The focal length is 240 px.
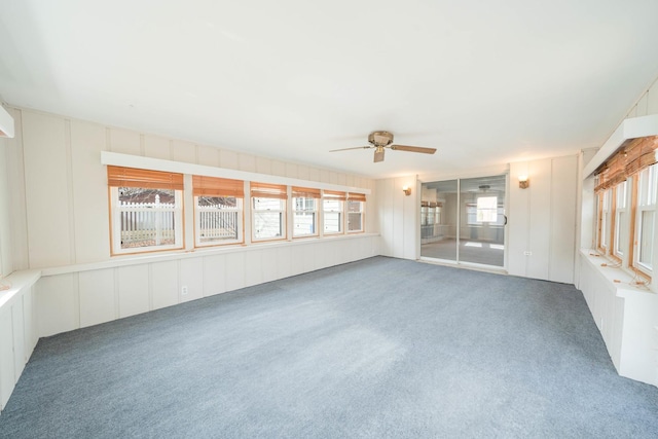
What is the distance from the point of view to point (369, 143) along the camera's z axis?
142 inches

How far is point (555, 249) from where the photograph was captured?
183 inches

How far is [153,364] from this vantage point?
2152mm

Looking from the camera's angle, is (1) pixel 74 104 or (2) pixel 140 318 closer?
(1) pixel 74 104

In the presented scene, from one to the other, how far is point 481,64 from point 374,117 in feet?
3.78

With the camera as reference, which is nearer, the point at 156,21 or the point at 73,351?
the point at 156,21

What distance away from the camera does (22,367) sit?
2047 mm

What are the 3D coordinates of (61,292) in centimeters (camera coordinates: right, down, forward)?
(-303, 83, 269)

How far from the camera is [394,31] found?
1470 millimetres

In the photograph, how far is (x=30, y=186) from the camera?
2.56 meters

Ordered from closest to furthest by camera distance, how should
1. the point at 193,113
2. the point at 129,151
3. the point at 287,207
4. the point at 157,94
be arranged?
the point at 157,94
the point at 193,113
the point at 129,151
the point at 287,207

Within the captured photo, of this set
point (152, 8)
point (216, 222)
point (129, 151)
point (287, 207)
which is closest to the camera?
point (152, 8)

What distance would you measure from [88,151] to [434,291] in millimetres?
5351

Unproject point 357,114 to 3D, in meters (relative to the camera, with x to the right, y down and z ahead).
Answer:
(0.32, -1.18, 2.68)

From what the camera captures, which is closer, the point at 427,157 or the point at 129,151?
the point at 129,151

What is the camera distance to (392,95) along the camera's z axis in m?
2.25

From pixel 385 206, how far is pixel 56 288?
270 inches

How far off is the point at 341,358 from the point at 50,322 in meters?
3.23

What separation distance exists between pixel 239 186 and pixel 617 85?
15.5 feet

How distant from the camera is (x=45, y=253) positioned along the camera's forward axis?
264 centimetres

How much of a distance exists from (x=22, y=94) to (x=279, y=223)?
3.64 metres

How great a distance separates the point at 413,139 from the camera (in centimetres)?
353

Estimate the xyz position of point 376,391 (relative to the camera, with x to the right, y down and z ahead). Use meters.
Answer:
(0.37, 1.32, 1.82)
